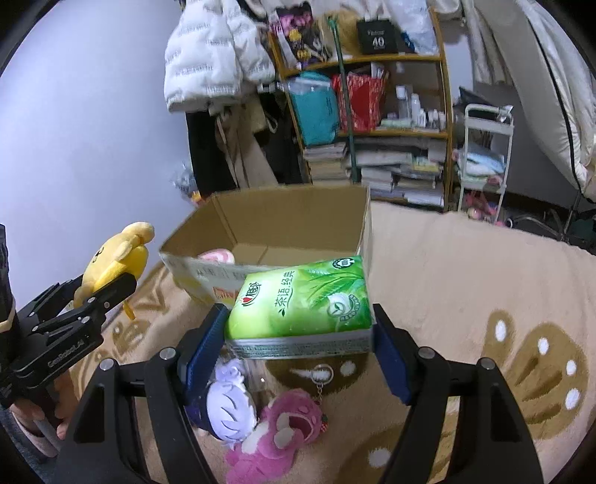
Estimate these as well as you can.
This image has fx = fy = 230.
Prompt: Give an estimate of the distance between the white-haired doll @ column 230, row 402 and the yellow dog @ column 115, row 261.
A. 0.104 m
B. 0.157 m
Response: B. 0.157 m

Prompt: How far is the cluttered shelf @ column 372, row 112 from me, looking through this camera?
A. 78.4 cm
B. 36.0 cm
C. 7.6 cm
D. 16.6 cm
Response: A. 78.4 cm

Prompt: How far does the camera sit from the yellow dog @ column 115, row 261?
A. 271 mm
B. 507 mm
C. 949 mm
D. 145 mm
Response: D. 145 mm

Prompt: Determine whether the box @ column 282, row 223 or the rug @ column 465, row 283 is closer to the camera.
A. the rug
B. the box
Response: A. the rug

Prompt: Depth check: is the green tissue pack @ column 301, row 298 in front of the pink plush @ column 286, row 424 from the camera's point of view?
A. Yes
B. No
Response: A. Yes

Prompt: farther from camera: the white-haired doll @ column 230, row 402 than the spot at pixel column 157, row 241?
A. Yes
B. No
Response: B. No

